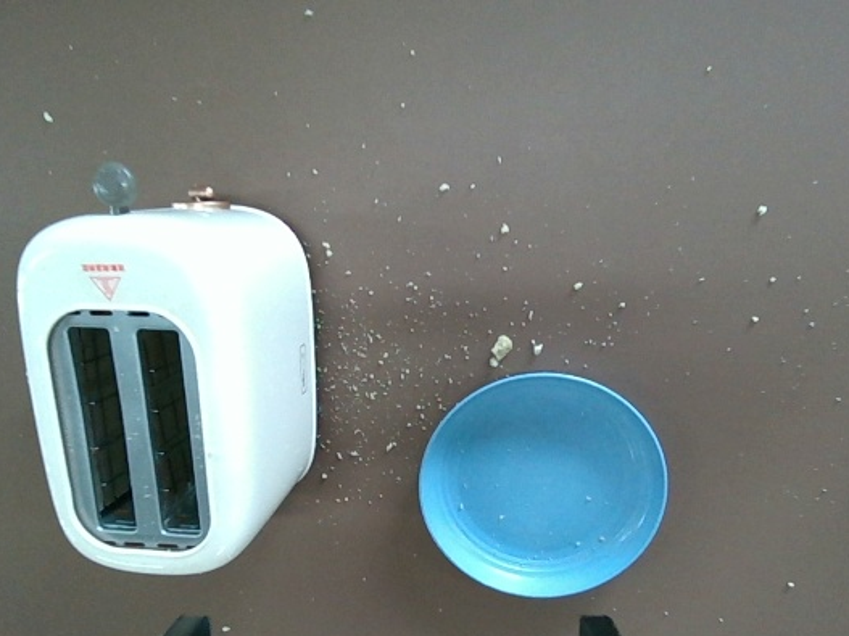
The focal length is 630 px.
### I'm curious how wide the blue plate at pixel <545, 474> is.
approx. 19.5 centimetres

